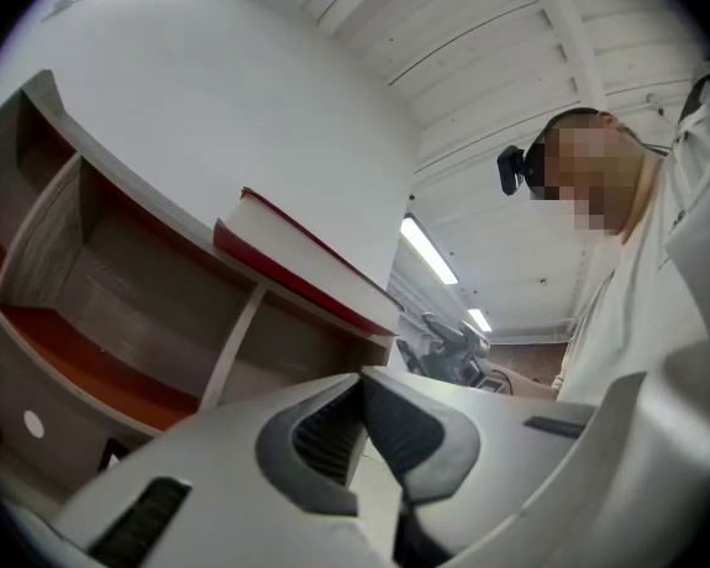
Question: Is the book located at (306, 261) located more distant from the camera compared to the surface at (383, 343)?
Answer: Nope.

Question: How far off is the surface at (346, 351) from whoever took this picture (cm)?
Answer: 40.3 cm.

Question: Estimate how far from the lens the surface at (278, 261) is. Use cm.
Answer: 17.3 cm.

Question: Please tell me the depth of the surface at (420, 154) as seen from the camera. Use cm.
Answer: 133.2 cm.

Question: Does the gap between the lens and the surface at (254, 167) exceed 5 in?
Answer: Yep.

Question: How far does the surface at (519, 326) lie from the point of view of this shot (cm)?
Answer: 335.1 cm.

